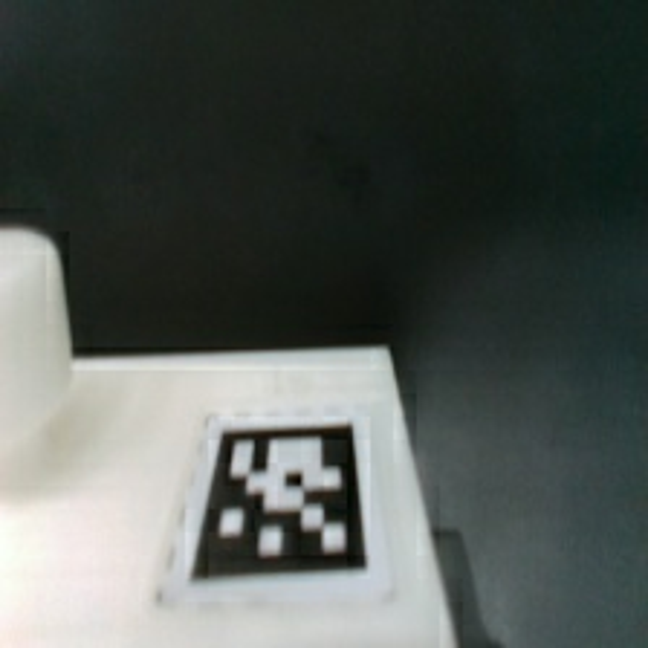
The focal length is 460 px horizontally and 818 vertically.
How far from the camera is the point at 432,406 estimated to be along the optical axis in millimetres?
104

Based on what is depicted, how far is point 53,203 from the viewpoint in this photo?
0.310ft

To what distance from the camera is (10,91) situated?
0.09 metres

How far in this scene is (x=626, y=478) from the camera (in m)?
0.11

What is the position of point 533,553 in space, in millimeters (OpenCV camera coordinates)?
(49, 32, 110)

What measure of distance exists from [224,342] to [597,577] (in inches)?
3.73

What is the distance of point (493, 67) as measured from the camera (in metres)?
0.09

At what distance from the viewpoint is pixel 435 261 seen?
0.10 metres

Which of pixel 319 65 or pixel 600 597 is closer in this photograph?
pixel 319 65

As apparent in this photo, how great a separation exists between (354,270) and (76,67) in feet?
0.20

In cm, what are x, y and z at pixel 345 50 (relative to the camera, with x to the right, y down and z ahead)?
(0.3, -3.0, 9.1)

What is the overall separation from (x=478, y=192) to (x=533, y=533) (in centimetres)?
4.9

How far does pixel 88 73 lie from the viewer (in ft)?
0.30

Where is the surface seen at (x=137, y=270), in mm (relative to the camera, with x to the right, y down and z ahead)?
(-41, -6, 97)

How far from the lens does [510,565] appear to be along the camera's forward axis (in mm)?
111

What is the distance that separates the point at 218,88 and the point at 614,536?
10.8 centimetres

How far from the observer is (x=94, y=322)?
9.9 centimetres

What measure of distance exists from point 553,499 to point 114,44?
0.364 ft

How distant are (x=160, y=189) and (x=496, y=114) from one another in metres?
0.07
